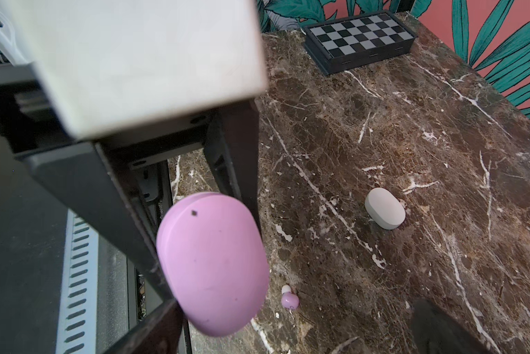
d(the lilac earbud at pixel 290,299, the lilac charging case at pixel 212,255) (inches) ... 8.2
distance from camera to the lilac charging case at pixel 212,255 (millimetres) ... 97
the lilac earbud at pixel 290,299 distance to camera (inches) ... 10.9
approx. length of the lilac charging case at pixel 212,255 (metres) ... 0.060
